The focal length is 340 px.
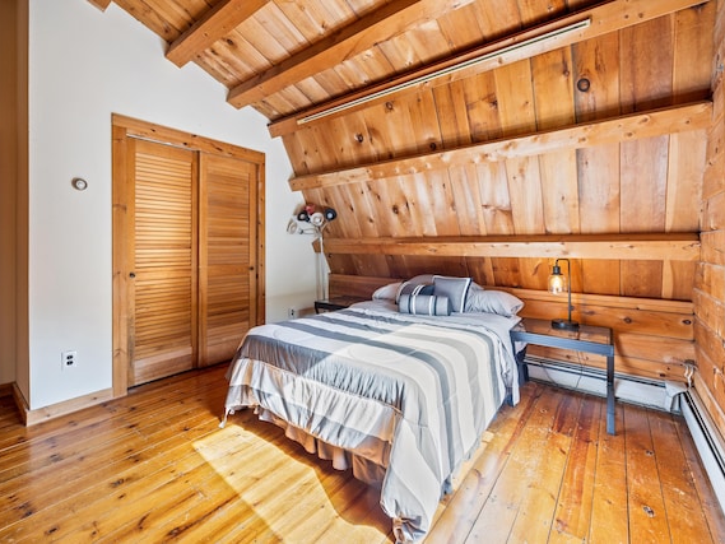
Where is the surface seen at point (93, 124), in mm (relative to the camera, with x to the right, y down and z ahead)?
(-2029, -1113, 2522)

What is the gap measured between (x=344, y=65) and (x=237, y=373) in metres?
2.49

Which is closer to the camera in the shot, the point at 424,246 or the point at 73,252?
the point at 73,252

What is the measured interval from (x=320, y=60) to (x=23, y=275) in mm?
2685

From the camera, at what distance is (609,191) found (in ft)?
8.10

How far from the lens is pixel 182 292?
3.18m

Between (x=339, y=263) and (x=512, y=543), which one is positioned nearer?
(x=512, y=543)

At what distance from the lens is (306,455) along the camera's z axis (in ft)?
6.59

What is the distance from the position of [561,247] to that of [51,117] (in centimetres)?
389

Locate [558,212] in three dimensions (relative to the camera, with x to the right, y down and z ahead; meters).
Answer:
(1.54, -0.47, 2.73)

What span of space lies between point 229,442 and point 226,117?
9.62ft

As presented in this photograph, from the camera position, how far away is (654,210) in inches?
94.8

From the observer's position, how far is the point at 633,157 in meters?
2.28

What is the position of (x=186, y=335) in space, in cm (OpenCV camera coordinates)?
(-169, 61, 322)

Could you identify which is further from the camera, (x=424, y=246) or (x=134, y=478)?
(x=424, y=246)

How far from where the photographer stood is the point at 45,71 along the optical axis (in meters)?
2.30

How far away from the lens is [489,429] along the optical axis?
2.32 m

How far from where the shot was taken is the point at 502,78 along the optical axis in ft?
7.76

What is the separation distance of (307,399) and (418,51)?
8.01 feet

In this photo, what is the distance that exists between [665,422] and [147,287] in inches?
161

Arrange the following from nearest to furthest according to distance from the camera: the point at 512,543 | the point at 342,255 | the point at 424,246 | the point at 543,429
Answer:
1. the point at 512,543
2. the point at 543,429
3. the point at 424,246
4. the point at 342,255

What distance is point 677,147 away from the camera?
2.14m

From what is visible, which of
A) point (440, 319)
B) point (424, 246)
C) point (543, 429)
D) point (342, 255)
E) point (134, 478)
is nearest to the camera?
point (134, 478)
